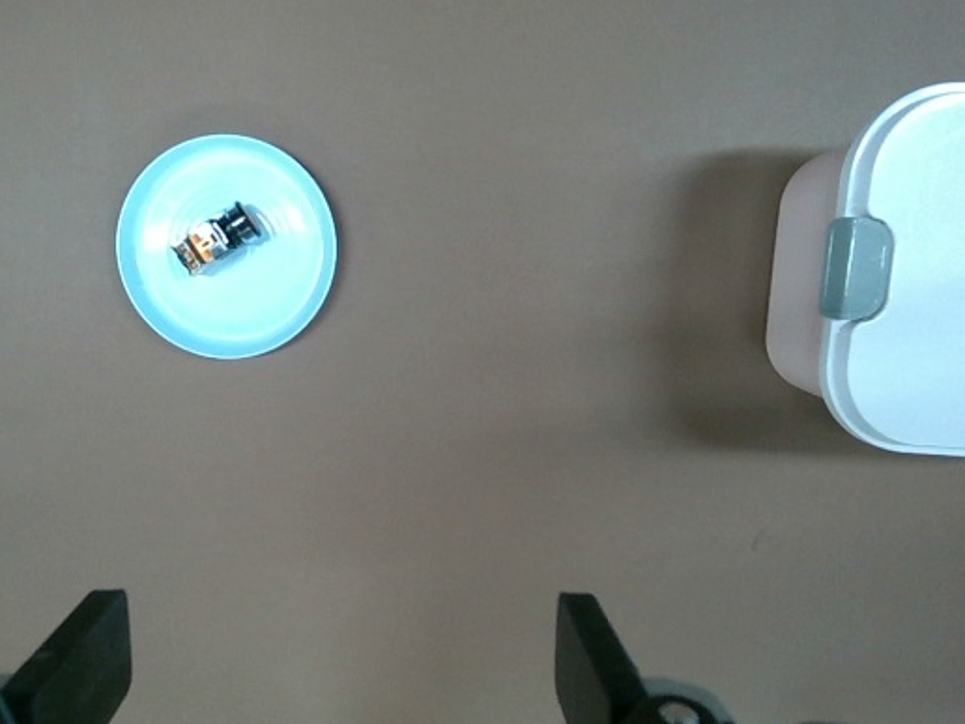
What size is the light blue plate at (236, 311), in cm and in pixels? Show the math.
Actual span ≈ 18.4 cm
Edges: (226, 135), (226, 358)
Apparent span = 358 - 135 = 223 px
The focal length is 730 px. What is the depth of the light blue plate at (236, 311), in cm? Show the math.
Distance from the camera = focal length · actual span / apparent span = 730 · 18.4 / 223 = 60.2 cm
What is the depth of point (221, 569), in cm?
65.8
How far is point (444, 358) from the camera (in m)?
0.628
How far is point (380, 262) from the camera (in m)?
0.618
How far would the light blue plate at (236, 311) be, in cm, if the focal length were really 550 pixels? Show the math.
Distance from the camera = focal length · actual span / apparent span = 550 · 18.4 / 223 = 45.4 cm
